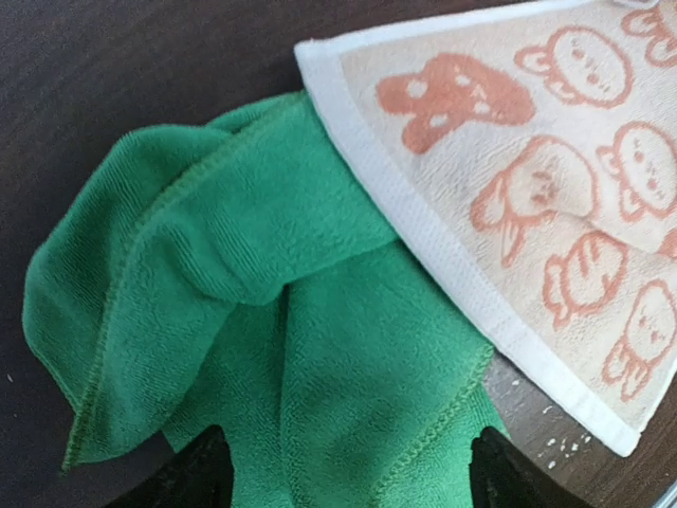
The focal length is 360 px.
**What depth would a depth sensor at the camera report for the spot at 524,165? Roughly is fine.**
128 mm

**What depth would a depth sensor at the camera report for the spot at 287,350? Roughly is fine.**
120 mm

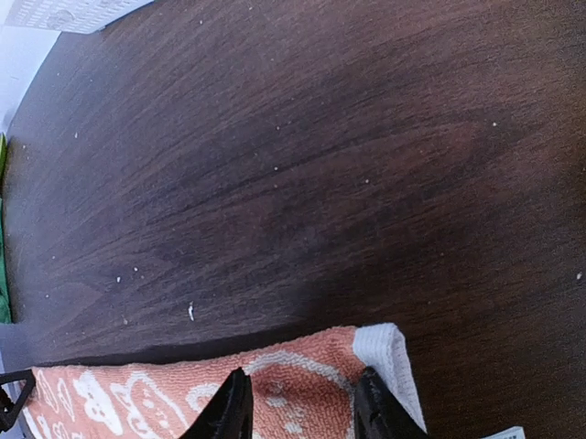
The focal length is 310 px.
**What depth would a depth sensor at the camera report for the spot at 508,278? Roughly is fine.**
78 mm

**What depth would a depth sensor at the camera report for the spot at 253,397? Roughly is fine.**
91 mm

